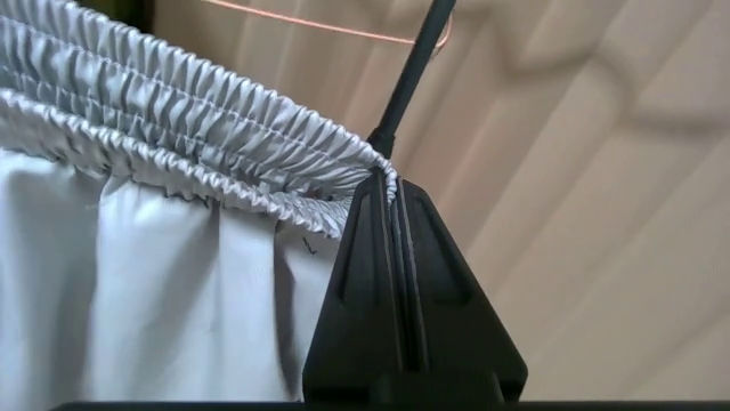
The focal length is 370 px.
Depth to the spot at pixel x=524, y=30, please. (Unit: millimetres) A rough figure will do. Write numbers in words. -> Four hundred seventy-one millimetres.
Is the spot at pixel x=472, y=55 or the spot at pixel x=499, y=292 the nearer one? -> The spot at pixel x=472, y=55.
Camera-to-spot at pixel x=511, y=59 range in millimetres? A rough figure will do. Write numbers in words. -> Four hundred eighty-nine millimetres.
Find the real distance, not the image one, between the spot at pixel x=524, y=30 and the spot at pixel x=516, y=42. (Unit: millimetres) A rough figure will do. Write numbers in words. -> Seventeen millimetres.
depth of the spot at pixel x=533, y=46
(Unit: millimetres) A rough figure will do. Write numbers in words. -> Four hundred eighty millimetres.
What's the distance from my viewpoint to the spot at pixel x=516, y=42 in millimetres? A rough figure will do. Write numbers in words. -> Four hundred seventy-nine millimetres.
Depth reading at the spot at pixel x=427, y=98 in millimetres? A rough figure will do. Write numbers in words. -> Five hundred twenty-four millimetres.
